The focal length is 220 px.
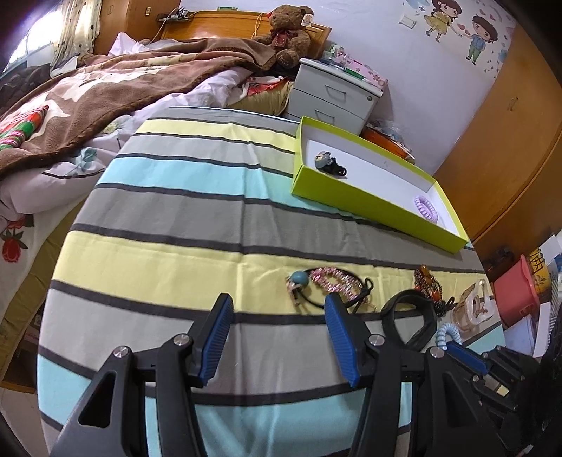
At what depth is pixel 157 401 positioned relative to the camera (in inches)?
1.73

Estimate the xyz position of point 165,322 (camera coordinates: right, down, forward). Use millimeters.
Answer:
(-68, 49, 112)

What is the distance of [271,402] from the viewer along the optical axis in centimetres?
10.2

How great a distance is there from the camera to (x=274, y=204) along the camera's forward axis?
0.195m

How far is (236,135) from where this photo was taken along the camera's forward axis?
252 millimetres

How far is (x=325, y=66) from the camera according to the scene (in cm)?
71.5

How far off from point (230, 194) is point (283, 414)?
176 millimetres

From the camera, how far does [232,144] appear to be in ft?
0.774

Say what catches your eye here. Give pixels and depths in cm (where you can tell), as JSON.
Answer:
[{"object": "wooden wardrobe", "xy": [509, 141]}, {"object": "brown blanket", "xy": [123, 81]}, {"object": "teal bead", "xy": [300, 278], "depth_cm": 14.4}, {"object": "striped cloth", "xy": [176, 225], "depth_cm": 15.3}, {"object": "white nightstand", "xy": [334, 91], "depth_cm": 78.6}]

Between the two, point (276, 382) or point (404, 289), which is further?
point (404, 289)

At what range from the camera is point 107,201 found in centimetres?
14.4

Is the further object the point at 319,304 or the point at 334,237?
the point at 334,237

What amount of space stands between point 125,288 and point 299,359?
0.122m

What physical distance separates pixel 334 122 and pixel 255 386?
106.9cm

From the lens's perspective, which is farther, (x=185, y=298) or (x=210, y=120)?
(x=210, y=120)

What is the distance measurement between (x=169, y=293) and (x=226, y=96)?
62.2 centimetres

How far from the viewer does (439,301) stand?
17.0cm

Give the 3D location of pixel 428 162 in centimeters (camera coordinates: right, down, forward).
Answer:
(105.3, -55.1, 116.7)
